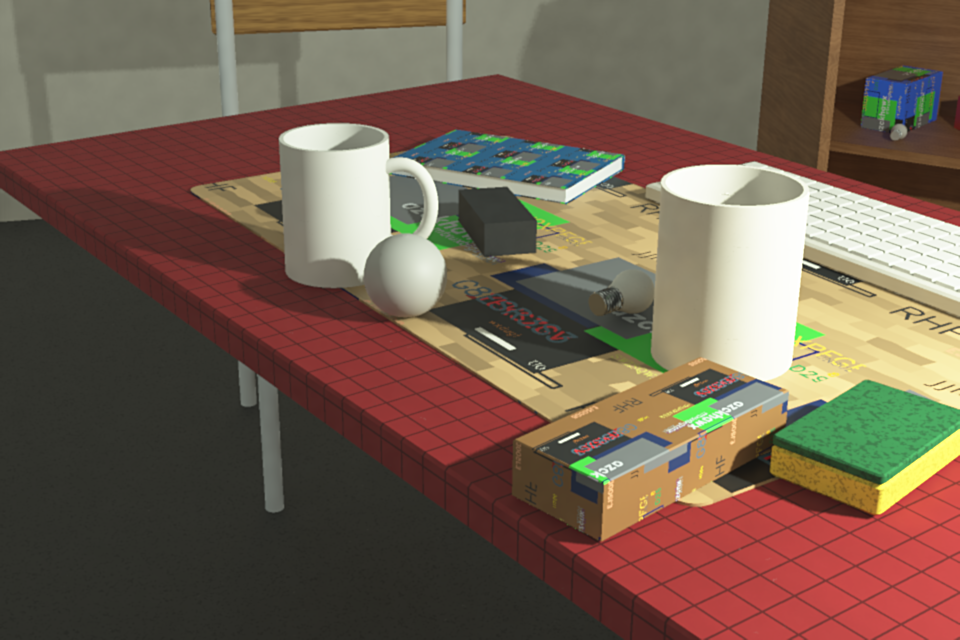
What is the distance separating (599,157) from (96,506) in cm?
120.3

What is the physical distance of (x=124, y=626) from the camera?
183.8 centimetres

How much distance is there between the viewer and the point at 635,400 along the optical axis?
29.22 inches

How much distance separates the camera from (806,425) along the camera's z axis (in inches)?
28.98

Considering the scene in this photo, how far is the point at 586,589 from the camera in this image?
26.02 inches

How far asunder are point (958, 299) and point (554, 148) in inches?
17.84

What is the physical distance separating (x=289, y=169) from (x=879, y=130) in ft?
4.495

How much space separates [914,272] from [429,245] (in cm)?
34.7

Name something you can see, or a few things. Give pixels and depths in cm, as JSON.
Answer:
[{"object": "mug", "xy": [729, 268], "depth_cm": 81.2}]

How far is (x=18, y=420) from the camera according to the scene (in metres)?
2.397

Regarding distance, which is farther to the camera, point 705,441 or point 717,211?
point 717,211

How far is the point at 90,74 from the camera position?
10.899ft

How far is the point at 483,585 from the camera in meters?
1.934

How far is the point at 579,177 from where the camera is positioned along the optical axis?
47.05 inches

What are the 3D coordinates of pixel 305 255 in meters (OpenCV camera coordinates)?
(-0.125, -0.046, 0.982)

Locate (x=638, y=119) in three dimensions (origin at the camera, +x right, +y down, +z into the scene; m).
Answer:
(0.167, -0.212, 1.450)

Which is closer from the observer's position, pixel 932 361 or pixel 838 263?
pixel 932 361

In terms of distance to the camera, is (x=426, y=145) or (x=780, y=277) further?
(x=426, y=145)
